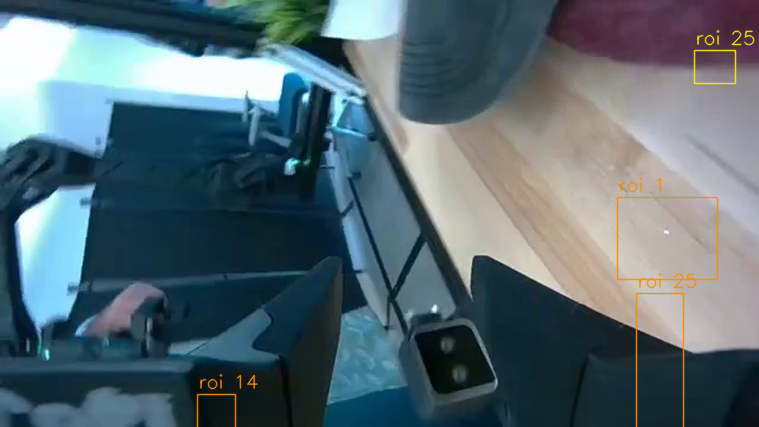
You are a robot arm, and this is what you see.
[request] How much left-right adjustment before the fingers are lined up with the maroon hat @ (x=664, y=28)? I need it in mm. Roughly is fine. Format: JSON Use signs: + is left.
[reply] {"left_mm": -98}
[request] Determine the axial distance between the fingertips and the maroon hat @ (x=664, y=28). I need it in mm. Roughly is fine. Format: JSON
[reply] {"estimate_mm": 64}
